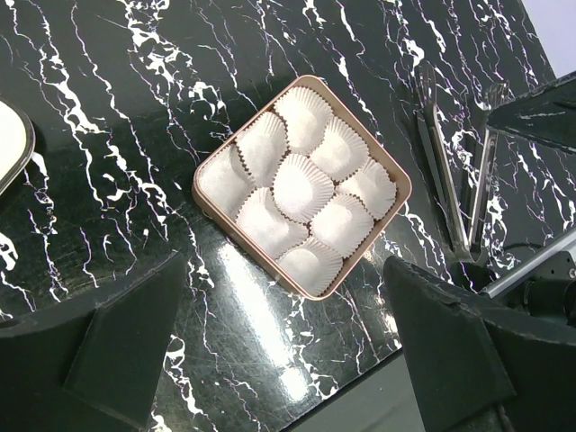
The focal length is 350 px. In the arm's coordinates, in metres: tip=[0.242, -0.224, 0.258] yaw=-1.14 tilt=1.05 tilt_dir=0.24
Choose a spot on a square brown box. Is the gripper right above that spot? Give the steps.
Square brown box: pixel (309, 81)
Going straight down, the gripper lands at: (216, 270)
Gap right in the image ≈ 0.089 m
Gap up in the image ≈ 0.212 m
Image right, in the arm's axes = (cos(yaw), sin(yaw)) = (cos(-1.14), sin(-1.14)) = (0.418, -0.909)
Image up, in the arm's axes = (-sin(yaw), cos(yaw)) = (0.909, 0.418)
Move = gap right × image right + gap up × image up = 0.089 × (0.418, -0.909) + 0.212 × (0.909, 0.418) = (0.230, 0.008) m
New position = tip + move = (0.242, -0.224) + (0.230, 0.008) = (0.472, -0.216) m
Length of the move = √(0.230² + 0.008²) = 0.230 m
Lined up (within 0.02 m)? 0.230 ≥ 0.02, so no
